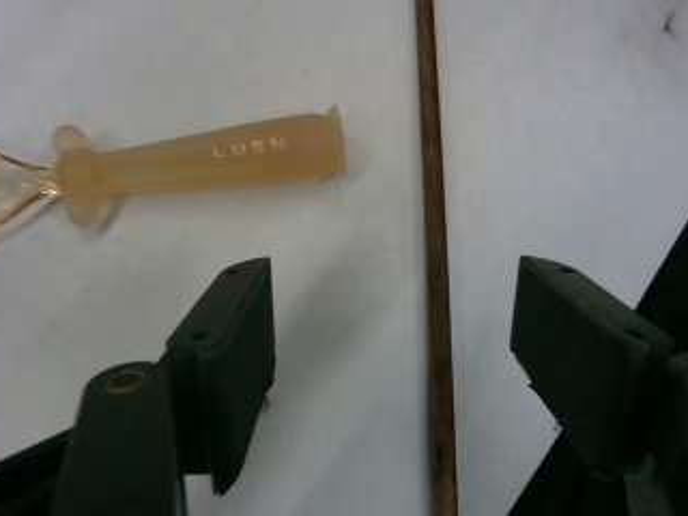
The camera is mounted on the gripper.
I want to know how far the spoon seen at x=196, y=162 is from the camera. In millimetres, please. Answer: 128 mm.
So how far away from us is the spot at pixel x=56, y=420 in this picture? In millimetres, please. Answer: 131 mm.
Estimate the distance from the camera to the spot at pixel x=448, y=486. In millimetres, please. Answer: 143 mm.
